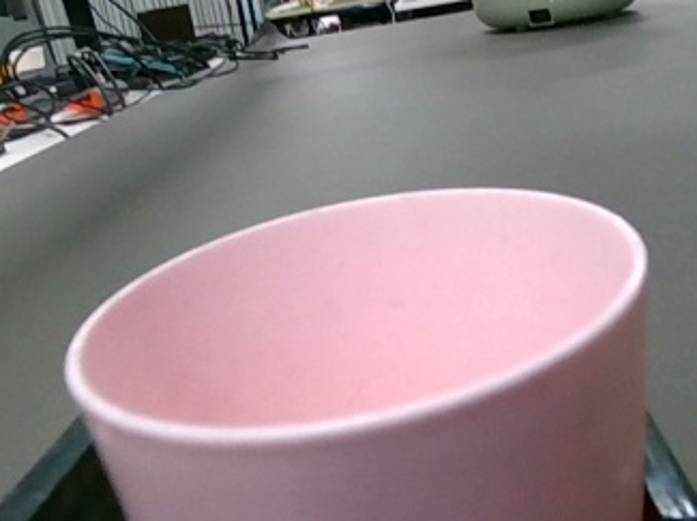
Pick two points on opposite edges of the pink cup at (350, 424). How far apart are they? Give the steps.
Actual size ≈ 7.3 cm
Edges: (89, 424), (644, 424)
Size in the image = 644 − 89 = 555 px
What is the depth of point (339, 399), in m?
0.158
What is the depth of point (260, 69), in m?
1.251
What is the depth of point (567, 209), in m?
0.144
